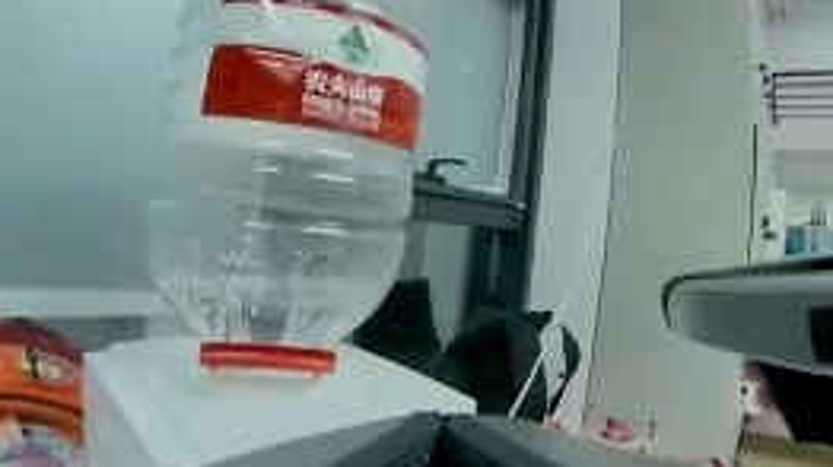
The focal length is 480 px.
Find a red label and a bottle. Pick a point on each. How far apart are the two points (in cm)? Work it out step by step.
Red label: pixel (255, 84), depth ≈ 32.4 cm
Bottle: pixel (278, 220), depth ≈ 33.7 cm
Gap across the image ≈ 9.9 cm
Depth gap = 33.7 - 32.4 = 1.3 cm
Total distance = sqrt(gap across the image^2 + depth gap^2) = sqrt(9.9^2 + 1.3^2) = 10.0 cm
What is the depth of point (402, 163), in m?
0.406
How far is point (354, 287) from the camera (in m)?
0.386
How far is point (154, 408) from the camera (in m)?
0.297
